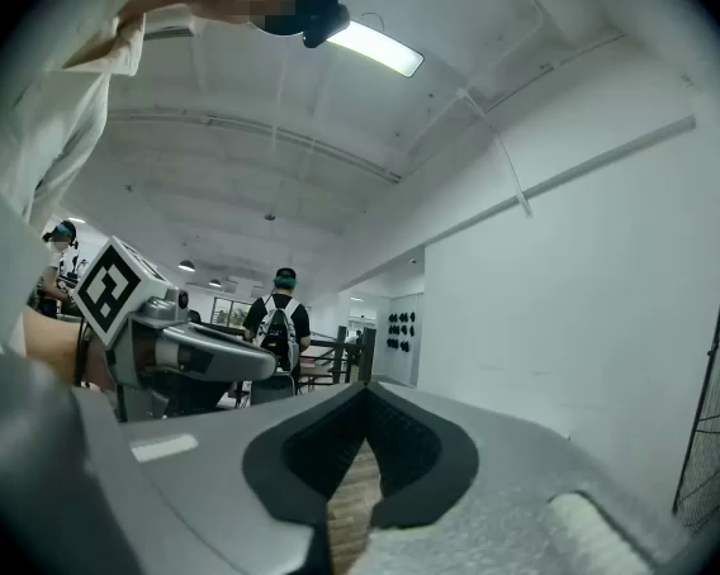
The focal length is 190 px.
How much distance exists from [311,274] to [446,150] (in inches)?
201.02

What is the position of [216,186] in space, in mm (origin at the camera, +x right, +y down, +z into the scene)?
(-2744, -1913, 2917)

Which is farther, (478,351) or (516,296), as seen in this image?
(478,351)

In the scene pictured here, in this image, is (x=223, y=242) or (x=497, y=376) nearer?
(x=497, y=376)

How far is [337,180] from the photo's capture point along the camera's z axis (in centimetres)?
281.1

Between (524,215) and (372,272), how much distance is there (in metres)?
2.10

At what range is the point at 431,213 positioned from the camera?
1719 millimetres

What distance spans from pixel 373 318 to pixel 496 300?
164.40 inches

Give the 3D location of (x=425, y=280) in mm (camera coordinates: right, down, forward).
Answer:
(609, -66, 1719)

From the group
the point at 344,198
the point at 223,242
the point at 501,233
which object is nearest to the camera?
the point at 501,233

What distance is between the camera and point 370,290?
202.37 inches

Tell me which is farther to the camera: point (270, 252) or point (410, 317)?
point (270, 252)

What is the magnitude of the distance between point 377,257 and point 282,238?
10.609 feet

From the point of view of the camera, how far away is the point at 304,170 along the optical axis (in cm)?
257.3

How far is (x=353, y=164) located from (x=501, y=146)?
174.2 centimetres

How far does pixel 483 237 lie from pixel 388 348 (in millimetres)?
4131

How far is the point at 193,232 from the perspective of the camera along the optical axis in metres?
4.36

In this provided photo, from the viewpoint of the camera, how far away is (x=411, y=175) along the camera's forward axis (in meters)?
2.18

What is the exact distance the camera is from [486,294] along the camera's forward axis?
111.8cm

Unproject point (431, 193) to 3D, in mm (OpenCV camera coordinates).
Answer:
(728, -974, 1769)

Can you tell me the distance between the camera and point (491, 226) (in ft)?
3.80

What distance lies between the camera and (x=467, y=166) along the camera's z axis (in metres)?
1.36

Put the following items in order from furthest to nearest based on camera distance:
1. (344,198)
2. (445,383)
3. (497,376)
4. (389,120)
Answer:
1. (344,198)
2. (389,120)
3. (445,383)
4. (497,376)
